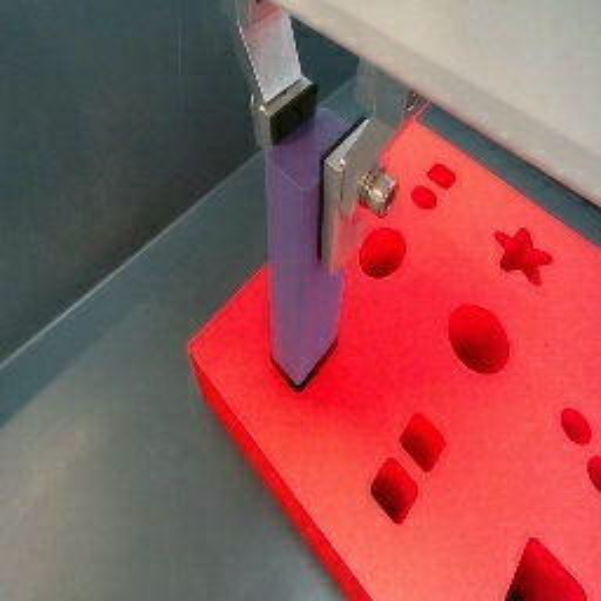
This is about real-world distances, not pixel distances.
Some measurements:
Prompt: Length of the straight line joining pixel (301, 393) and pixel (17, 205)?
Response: In the real scene, pixel (301, 393) and pixel (17, 205) are separated by 20 cm, point to point.

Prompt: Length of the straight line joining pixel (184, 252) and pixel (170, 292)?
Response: In the real scene, pixel (184, 252) and pixel (170, 292) are separated by 3 cm, point to point.

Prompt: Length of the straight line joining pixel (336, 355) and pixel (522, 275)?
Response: In the real scene, pixel (336, 355) and pixel (522, 275) are separated by 13 cm, point to point.

